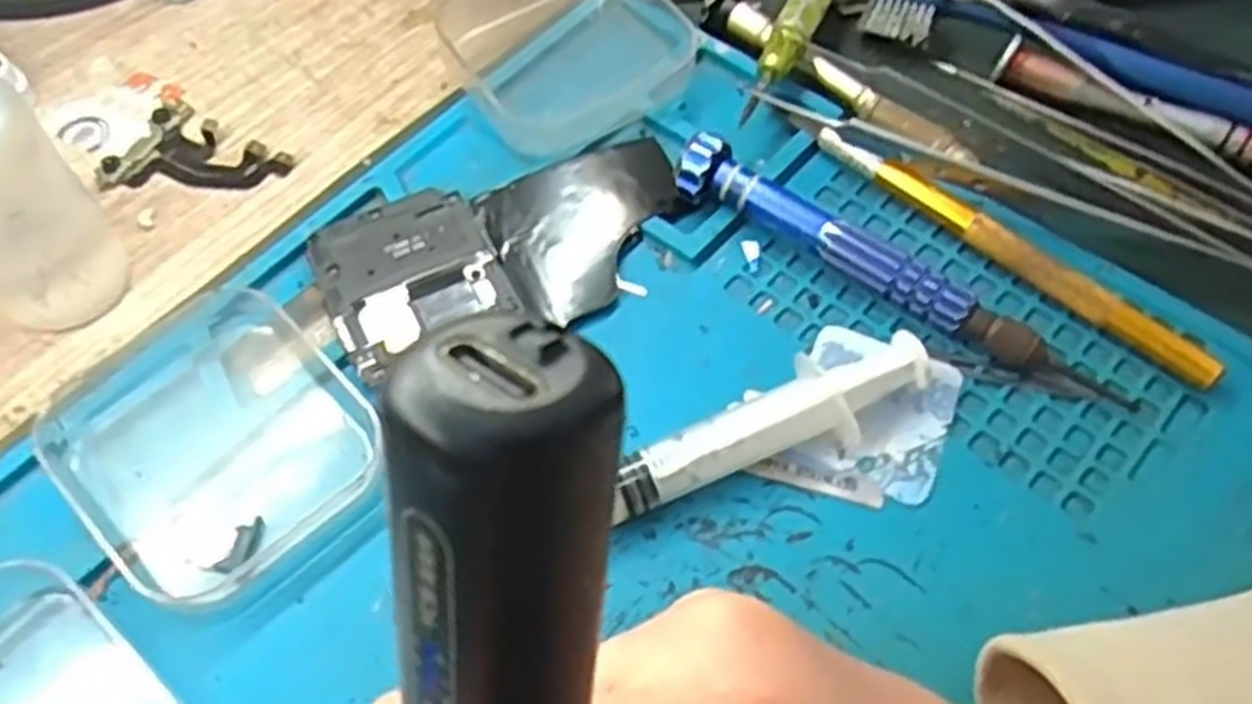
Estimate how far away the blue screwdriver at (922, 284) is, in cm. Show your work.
Opposite edges: (680, 155), (1141, 406)
Real size parallel to the image plane ≈ 13.1 cm
Size in the image = sqrt((1141 - 680)^2 + (406 - 155)^2) = 525 px
Focal length ≈ 1000 px
Distance = focal length * real size / size in the image = 1000 * 13.1 / 525 = 25.0 cm
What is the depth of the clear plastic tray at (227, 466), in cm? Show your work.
Opposite edges: (91, 534), (331, 360)
Real size parallel to the image plane ≈ 7.0 cm
Size in the image = sqrt((331 - 91)^2 + (534 - 360)^2) = 296 px
Distance = focal length * real size / size in the image = 1000 * 7.0 / 296 = 23.6 cm
